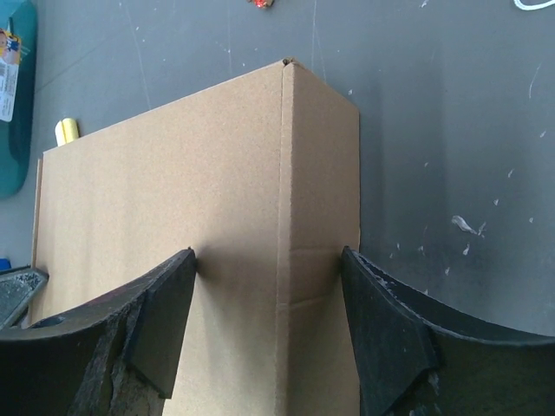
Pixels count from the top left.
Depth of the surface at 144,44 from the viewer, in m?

Roughly 0.311 metres.

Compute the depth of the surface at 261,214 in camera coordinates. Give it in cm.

Roughly 12.6 centimetres.

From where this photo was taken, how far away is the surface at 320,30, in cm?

Roughly 19.2 centimetres.

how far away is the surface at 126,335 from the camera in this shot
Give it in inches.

Roughly 3.1 inches.

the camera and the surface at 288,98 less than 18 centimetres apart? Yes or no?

Yes.

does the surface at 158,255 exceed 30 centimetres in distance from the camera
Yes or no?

No.

